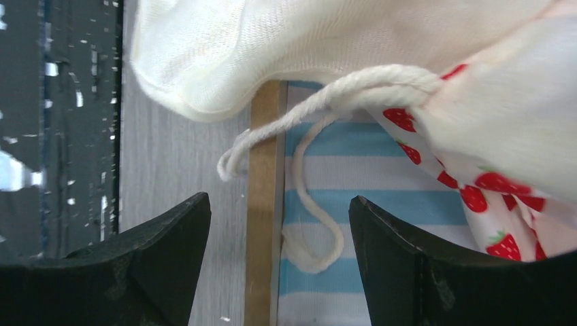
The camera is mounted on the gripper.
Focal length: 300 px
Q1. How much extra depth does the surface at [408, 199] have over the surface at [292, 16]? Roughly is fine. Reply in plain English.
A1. It's 8 cm deeper.

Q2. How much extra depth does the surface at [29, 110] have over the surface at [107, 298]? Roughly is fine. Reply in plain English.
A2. It's 18 cm deeper.

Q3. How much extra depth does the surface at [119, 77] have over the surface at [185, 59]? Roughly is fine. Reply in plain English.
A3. It's 15 cm deeper.

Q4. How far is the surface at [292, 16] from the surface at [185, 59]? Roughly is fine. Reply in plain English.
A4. Around 4 cm, point to point.

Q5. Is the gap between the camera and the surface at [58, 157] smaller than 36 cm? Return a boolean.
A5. True

